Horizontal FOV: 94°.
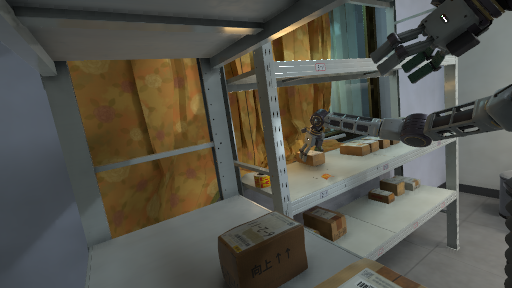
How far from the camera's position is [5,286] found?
2.745ft

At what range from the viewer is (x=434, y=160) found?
8.281ft

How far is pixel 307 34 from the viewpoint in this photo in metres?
1.498

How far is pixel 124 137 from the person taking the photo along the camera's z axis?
98.4cm

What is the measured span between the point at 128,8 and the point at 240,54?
1.043 feet

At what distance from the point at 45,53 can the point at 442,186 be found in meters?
3.337

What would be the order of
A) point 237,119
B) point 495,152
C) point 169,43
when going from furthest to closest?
point 495,152 > point 237,119 > point 169,43

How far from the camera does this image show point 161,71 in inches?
40.24

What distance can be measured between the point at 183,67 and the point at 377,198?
1484 millimetres

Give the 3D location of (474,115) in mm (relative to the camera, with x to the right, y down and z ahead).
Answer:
(639, -83, 707)

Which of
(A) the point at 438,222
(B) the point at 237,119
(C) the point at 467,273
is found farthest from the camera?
(A) the point at 438,222

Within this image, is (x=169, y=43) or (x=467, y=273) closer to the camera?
(x=169, y=43)

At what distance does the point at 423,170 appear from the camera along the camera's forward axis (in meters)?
2.409

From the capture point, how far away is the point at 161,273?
1.615 feet

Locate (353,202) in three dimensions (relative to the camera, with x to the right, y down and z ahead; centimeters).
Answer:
(68.9, 41.3, 170.7)

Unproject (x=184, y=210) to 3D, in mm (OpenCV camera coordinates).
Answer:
(-332, 308, 1121)

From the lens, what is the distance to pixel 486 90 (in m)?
2.271

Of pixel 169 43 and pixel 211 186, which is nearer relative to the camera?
pixel 169 43

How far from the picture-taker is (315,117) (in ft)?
3.711

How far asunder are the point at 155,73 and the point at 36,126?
17.81 inches

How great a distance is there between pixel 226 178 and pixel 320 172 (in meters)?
0.515

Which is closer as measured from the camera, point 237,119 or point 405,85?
point 237,119

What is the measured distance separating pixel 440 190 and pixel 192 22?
6.474 ft
